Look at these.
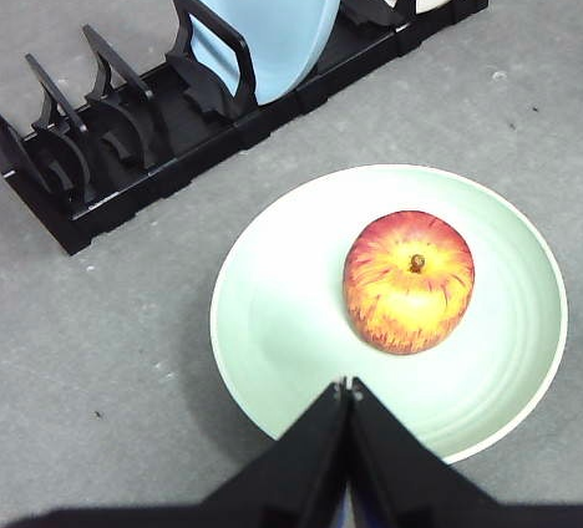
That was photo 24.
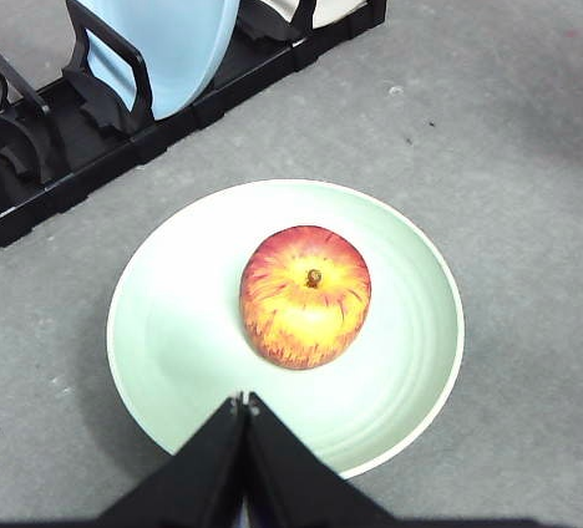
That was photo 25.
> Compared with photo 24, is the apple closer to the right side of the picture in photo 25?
no
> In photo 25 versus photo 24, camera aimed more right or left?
right
